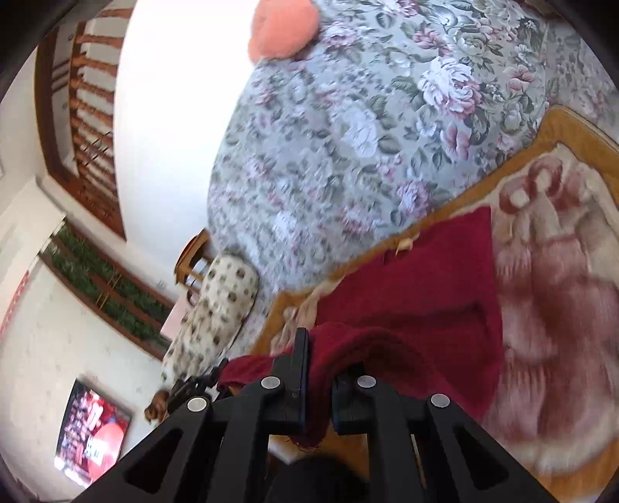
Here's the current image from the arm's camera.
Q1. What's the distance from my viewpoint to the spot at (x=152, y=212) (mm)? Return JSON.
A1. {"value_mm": 1386}

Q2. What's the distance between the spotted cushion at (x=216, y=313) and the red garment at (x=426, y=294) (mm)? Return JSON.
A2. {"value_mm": 703}

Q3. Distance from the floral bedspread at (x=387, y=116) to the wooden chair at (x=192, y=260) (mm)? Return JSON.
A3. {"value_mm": 1303}

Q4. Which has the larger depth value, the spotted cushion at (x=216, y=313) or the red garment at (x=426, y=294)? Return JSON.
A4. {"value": "spotted cushion"}

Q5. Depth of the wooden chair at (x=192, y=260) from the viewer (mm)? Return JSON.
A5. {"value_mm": 1321}

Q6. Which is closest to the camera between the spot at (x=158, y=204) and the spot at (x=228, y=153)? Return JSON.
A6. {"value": "spot at (x=228, y=153)"}

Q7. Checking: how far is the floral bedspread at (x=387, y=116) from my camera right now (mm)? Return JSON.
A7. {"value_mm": 373}

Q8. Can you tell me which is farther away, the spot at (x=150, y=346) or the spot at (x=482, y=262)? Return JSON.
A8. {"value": "spot at (x=150, y=346)"}

